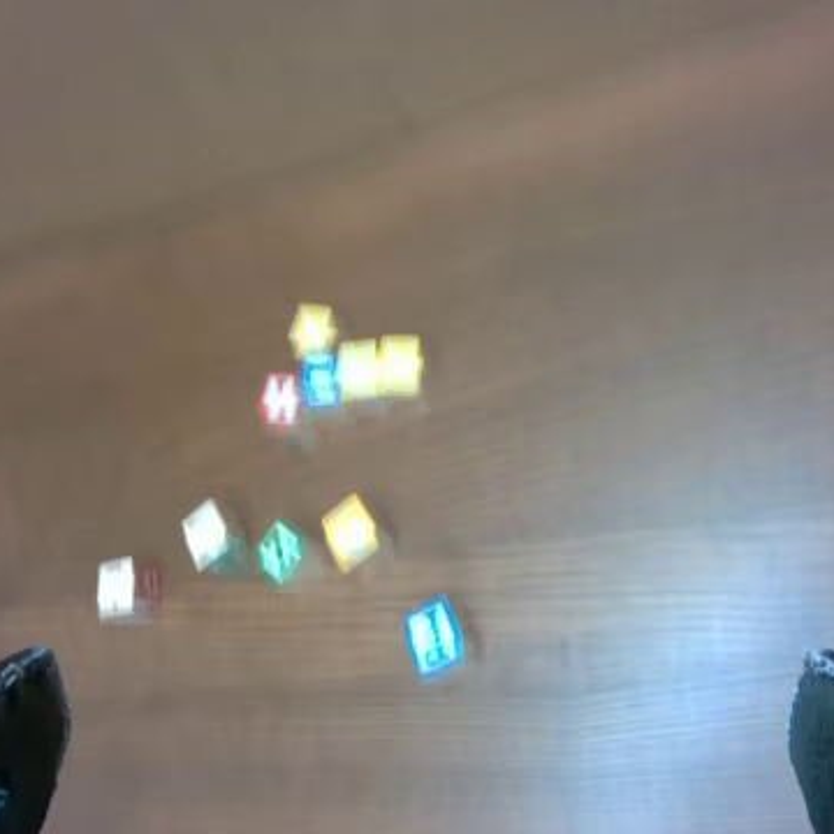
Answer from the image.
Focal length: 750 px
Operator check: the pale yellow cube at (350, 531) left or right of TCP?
left
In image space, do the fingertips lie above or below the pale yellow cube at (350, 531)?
below
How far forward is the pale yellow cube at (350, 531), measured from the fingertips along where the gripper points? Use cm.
about 33.5 cm
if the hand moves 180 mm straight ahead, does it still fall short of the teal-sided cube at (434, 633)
yep
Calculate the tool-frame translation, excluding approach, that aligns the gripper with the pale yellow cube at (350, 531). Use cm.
4.9 cm to the left, 19.7 cm down
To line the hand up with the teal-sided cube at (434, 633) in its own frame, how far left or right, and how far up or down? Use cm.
0.4 cm to the right, 22.4 cm down
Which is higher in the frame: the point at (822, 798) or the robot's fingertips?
the robot's fingertips
